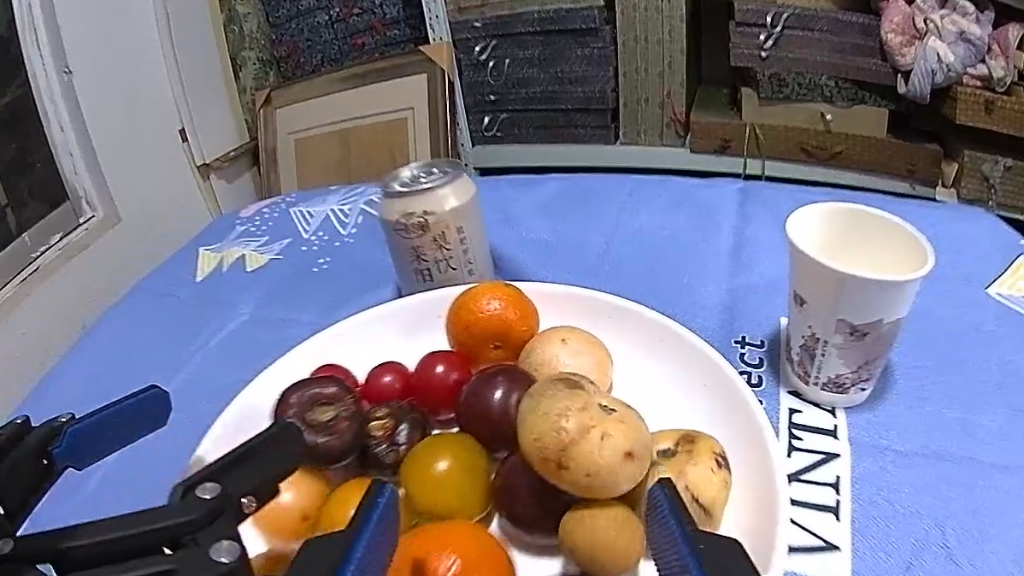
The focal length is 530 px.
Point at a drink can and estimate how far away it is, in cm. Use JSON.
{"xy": [428, 210], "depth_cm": 29.6}
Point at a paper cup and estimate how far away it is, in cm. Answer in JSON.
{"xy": [870, 249], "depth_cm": 21.9}
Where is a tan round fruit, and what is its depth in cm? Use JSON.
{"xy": [599, 534], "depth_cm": 15.6}
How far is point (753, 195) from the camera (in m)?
0.40
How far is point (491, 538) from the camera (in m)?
0.16
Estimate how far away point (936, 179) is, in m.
0.89
